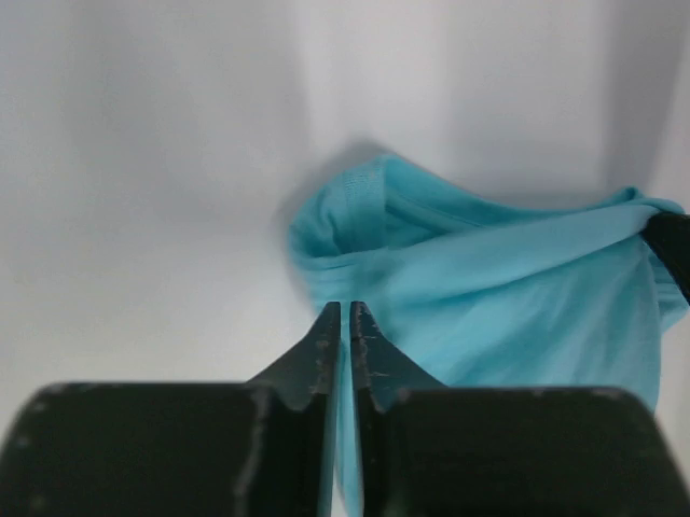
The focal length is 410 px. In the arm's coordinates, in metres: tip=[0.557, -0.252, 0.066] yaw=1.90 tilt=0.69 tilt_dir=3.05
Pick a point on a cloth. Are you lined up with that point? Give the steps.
Cloth: at (497, 295)
Where the gripper would land if it went straight down: (317, 285)
Error right in the picture ~ 0.096 m
Error up in the picture ~ -0.016 m
Picture right, in the arm's axes = (cos(yaw), sin(yaw)) = (cos(1.90), sin(1.90)) = (-0.323, 0.946)
Picture up, in the arm's axes = (-sin(yaw), cos(yaw)) = (-0.946, -0.323)
Move = error right * picture right + error up * picture up = 0.096 * (-0.323, 0.946) + (-0.016) * (-0.946, -0.323) = (-0.016, 0.096) m
Target = tip + move = (0.557, -0.252) + (-0.016, 0.096) = (0.541, -0.156) m
Length of the move = sqrt((-0.016)**2 + 0.096**2) = 0.097 m
Lined up (within 0.02 m)? 0.097 >= 0.02, so no
